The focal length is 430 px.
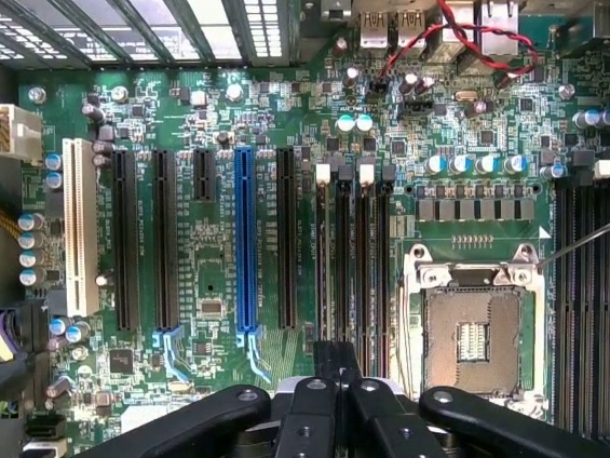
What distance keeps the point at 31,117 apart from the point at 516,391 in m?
0.28

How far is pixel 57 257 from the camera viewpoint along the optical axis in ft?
0.71

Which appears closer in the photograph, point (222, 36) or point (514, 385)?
point (222, 36)

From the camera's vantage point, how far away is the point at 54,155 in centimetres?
20.7

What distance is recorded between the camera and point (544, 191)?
22.1 cm

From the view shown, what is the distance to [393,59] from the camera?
0.19 metres

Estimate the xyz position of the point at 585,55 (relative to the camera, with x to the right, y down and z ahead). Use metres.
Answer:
(0.146, -0.090, 0.221)

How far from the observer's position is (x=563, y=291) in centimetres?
21.7

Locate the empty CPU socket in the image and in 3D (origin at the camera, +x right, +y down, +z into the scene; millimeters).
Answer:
(473, 338), at (88, 57, 220)

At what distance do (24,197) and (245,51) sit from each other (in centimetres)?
13.5

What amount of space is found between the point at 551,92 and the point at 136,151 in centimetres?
21.6

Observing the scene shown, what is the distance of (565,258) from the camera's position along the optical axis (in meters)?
0.22

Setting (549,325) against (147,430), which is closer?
(147,430)

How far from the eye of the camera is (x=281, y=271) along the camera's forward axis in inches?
8.50

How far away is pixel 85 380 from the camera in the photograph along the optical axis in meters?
0.22

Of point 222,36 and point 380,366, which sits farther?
point 380,366

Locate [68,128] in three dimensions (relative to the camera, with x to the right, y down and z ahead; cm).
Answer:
(-12.1, -5.2, 21.5)

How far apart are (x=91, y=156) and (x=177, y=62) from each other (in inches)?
2.49
